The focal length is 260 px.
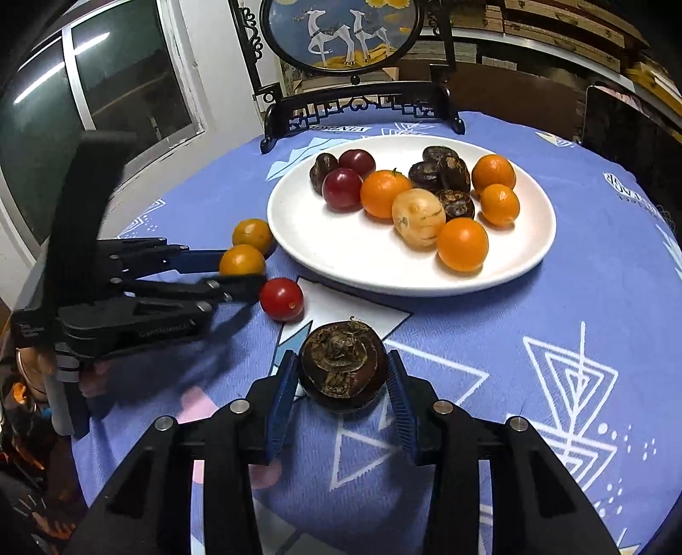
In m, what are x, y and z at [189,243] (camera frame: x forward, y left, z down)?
(0.269, 0.181, -0.055)

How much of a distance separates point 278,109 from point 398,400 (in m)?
0.563

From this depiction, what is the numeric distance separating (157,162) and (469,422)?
1.431 m

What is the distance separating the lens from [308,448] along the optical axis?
117 millimetres

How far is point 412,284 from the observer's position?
0.433 ft

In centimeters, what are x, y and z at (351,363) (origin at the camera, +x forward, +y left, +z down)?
(10.6, -0.4, 3.0)

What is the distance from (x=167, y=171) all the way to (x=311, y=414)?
1.373 meters

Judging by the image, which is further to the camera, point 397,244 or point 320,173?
point 320,173

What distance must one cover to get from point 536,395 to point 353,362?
4.30 inches

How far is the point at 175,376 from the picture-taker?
15.5 cm

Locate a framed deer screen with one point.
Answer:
[341, 33]

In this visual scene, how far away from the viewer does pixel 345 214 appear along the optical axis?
233 millimetres

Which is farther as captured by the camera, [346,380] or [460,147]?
[460,147]

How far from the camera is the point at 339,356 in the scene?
0.107 meters

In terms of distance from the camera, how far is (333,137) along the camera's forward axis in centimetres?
42.3

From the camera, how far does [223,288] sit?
0.154 meters

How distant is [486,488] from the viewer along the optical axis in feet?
0.278

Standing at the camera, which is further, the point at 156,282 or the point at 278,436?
the point at 156,282

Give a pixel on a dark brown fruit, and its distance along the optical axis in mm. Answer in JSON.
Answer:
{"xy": [343, 366], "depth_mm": 106}
